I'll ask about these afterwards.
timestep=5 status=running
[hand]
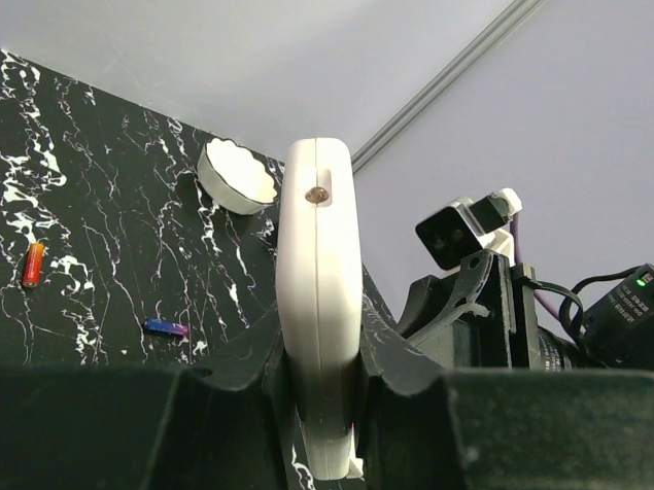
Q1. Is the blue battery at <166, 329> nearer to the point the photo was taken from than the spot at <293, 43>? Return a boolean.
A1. true

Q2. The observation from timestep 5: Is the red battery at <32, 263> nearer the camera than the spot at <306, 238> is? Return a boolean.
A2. false

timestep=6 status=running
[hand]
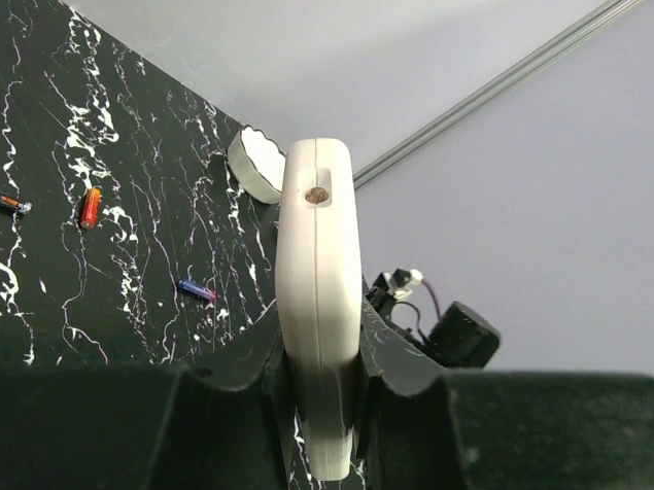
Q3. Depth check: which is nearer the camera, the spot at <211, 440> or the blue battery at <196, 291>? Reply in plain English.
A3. Of the spot at <211, 440> and the blue battery at <196, 291>, the camera is closer to the spot at <211, 440>.

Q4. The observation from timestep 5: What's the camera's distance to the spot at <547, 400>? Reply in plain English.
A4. The distance from the camera to the spot at <547, 400> is 0.032 metres.

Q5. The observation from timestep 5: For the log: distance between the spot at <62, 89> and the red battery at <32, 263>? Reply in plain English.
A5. The vector from the spot at <62, 89> to the red battery at <32, 263> has a length of 0.297 metres.

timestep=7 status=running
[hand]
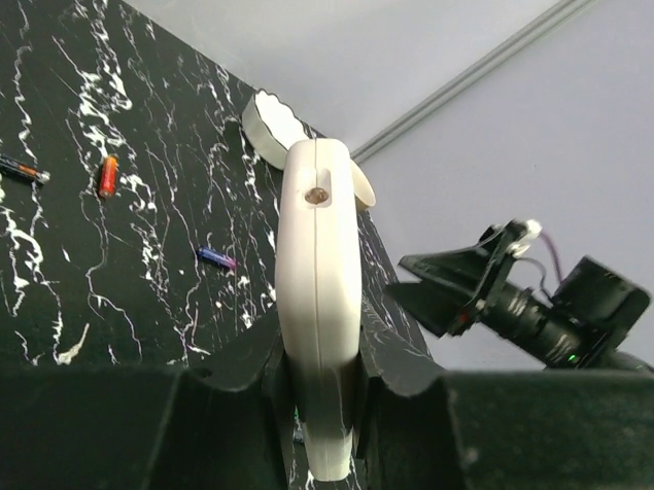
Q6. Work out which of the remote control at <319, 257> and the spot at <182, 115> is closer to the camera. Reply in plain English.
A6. Depth-wise, of the remote control at <319, 257> and the spot at <182, 115>, the nearer is the remote control at <319, 257>.

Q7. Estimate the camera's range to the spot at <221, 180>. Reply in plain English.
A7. Seen from the camera, the spot at <221, 180> lies at a depth of 0.512 metres.

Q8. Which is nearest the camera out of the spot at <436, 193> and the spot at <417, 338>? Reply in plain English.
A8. The spot at <436, 193> and the spot at <417, 338> differ in depth, and the closer of them is the spot at <417, 338>.

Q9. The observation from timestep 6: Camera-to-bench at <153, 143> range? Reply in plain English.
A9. The bench at <153, 143> sits 0.506 metres from the camera.

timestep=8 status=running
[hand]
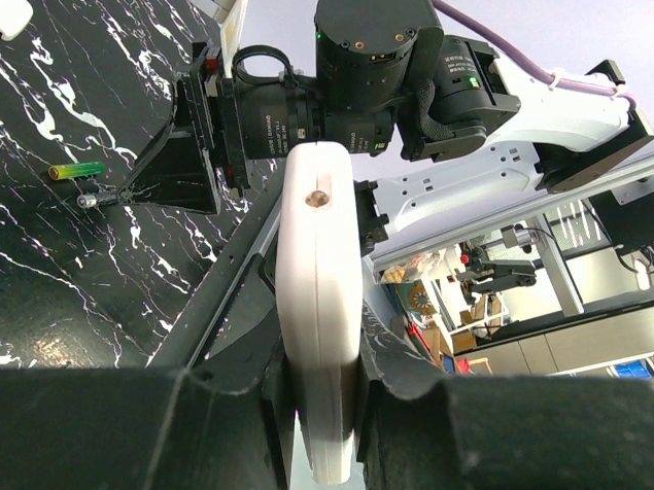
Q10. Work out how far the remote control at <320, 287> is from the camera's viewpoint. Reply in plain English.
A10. In camera coordinates, the remote control at <320, 287> has a depth of 0.074 metres.

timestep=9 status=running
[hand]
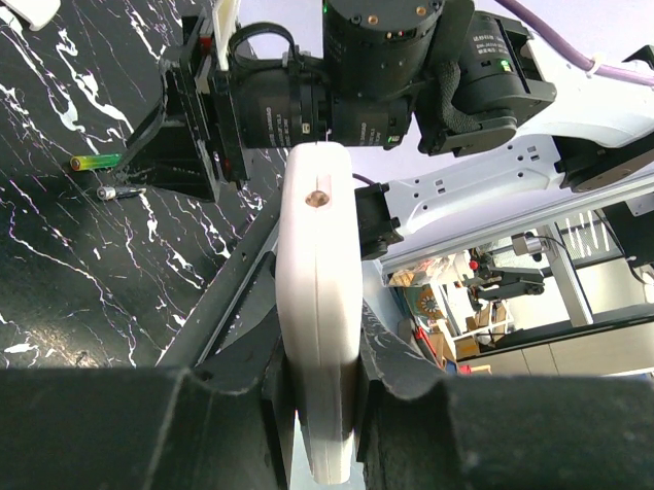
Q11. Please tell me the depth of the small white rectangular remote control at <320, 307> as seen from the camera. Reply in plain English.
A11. Looking through the camera, the small white rectangular remote control at <320, 307> is about 0.073 metres away.

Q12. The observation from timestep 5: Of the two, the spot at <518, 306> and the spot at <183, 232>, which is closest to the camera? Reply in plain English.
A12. For the spot at <518, 306> versus the spot at <183, 232>, closer to the camera is the spot at <518, 306>.

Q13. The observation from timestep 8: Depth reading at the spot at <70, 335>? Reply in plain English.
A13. From the look of it, the spot at <70, 335> is 0.265 metres from the camera.

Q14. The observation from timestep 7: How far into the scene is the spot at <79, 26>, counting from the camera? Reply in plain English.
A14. The range from the camera to the spot at <79, 26> is 0.446 metres.

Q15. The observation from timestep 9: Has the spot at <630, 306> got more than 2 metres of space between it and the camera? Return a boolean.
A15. true

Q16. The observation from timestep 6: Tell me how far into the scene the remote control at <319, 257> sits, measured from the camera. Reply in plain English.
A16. The camera's distance to the remote control at <319, 257> comes out to 0.077 metres.

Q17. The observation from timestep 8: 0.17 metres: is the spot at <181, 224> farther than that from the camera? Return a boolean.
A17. true

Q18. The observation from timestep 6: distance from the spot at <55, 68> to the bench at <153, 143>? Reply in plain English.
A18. The distance of the spot at <55, 68> from the bench at <153, 143> is about 0.122 metres.

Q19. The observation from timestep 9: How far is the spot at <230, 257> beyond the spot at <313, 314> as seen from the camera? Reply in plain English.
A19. Seen from the camera, the spot at <230, 257> lies further off than the spot at <313, 314> by about 0.362 metres.

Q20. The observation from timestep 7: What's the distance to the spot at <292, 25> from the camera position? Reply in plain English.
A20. The spot at <292, 25> is at a depth of 0.661 metres.

